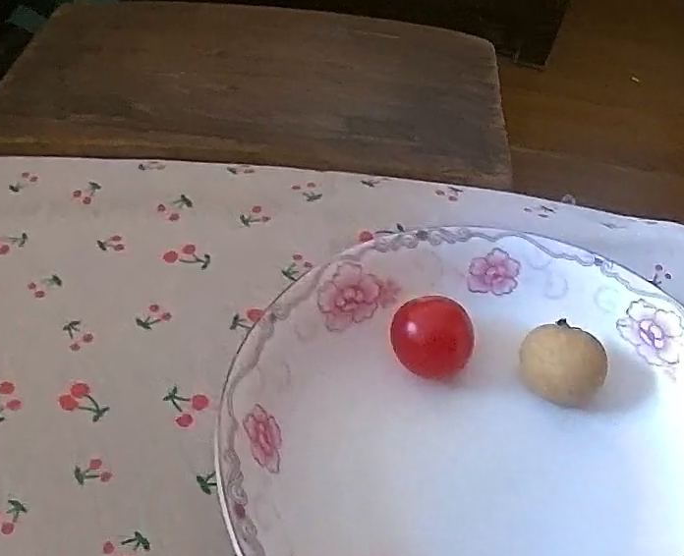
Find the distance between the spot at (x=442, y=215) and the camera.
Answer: About 31.9 centimeters.
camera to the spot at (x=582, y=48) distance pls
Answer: 99.7 centimeters.
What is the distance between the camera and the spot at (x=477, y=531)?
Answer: Maybe 21.8 centimeters.
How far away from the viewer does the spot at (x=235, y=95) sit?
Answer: I'd say 37.5 centimeters.
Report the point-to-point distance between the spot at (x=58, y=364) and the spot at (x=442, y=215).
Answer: approx 17.0 centimeters
